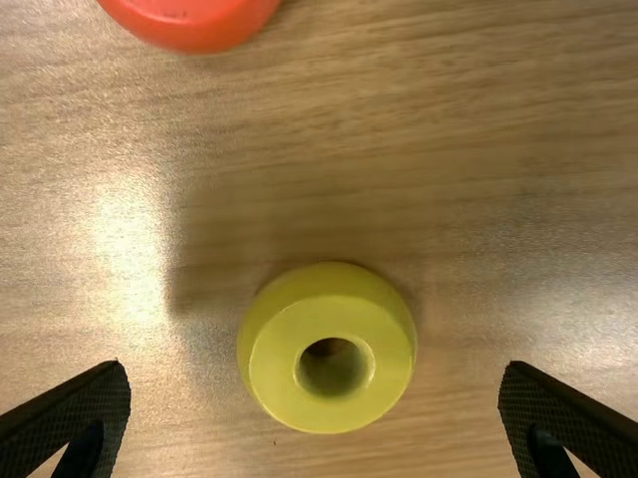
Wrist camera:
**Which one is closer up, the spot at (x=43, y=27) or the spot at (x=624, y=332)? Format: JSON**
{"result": "spot at (x=43, y=27)"}

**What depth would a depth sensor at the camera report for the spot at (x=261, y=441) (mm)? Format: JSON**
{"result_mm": 131}

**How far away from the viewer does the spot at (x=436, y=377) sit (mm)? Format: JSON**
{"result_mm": 127}

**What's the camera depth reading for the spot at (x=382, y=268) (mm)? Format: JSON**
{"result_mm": 113}

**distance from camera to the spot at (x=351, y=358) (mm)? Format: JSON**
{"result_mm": 107}

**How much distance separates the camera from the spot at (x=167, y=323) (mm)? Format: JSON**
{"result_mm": 115}

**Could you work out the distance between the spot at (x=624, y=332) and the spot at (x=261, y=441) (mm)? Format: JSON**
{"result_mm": 126}

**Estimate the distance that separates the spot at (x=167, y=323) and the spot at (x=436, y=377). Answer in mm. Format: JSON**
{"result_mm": 87}

